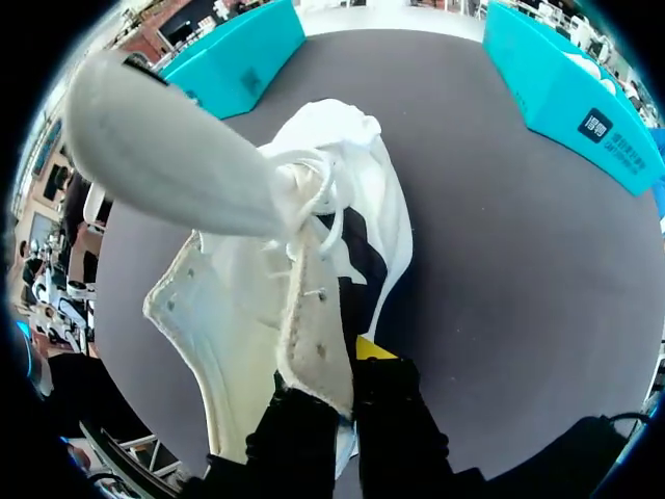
[request] Is point <509, 340> or is point <166, 269> the farther one from the camera? Answer in a sentence.
[reply] Point <166, 269> is more distant.
[request] the depth at point <491, 287>? Tell me briefly.
[reply] Maybe 6.4 inches.
[request] Could you estimate how far point <406, 76> is from the camera? Answer in a sentence.
[reply] Its depth is about 9.1 inches.
[request] which one closer to camera, point <500, 325> or point <201, 394>? Answer in a sentence.
[reply] Point <500, 325> is closer to the camera.
[request] Please report the distance between the lens and point <422, 319>. Answer in a sentence.
[reply] It's roughly 6.6 inches from the lens.
